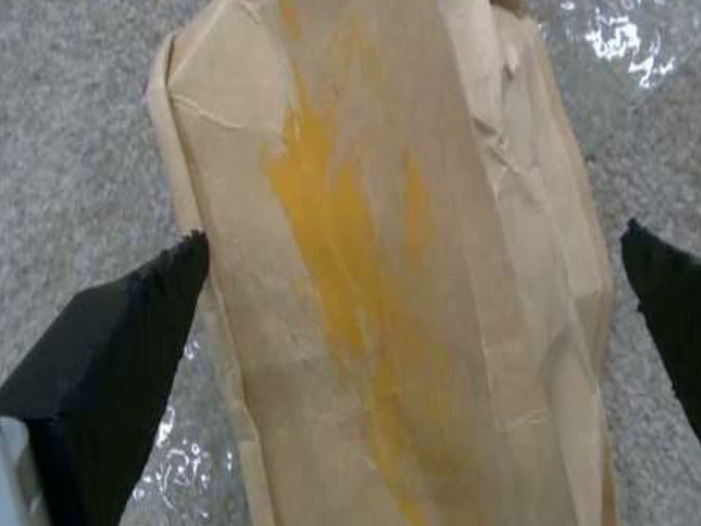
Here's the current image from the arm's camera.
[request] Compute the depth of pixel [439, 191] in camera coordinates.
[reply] 10.3 centimeters
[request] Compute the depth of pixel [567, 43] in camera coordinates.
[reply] 17.9 centimeters
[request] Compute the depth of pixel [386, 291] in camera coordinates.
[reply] 11.1 centimeters
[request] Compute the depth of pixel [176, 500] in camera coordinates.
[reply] 16.8 centimeters
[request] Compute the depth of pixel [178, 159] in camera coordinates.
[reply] 11.8 centimeters
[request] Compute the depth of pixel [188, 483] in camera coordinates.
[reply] 16.8 centimeters
